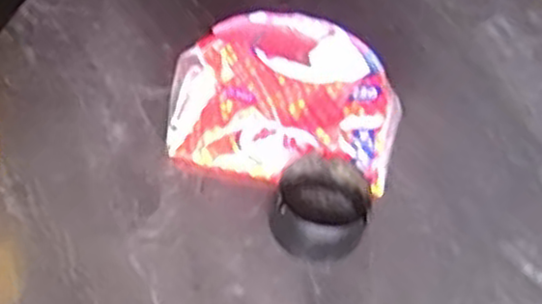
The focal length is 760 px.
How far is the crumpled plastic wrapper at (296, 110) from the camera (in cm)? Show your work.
Endpoints: (168, 111), (401, 111)
Actual size ≈ 20.1 cm
Size in the image = 401 − 168 = 233 px
Depth = focal length × actual size / size in the image = 760 × 20.1 / 233 = 65.6 cm
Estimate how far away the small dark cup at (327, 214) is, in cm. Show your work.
Endpoints: (320, 154), (320, 261)
Actual size ≈ 8.6 cm
Size in the image = 261 − 154 = 107 px
Depth = focal length × actual size / size in the image = 760 × 8.6 / 107 = 61.1 cm
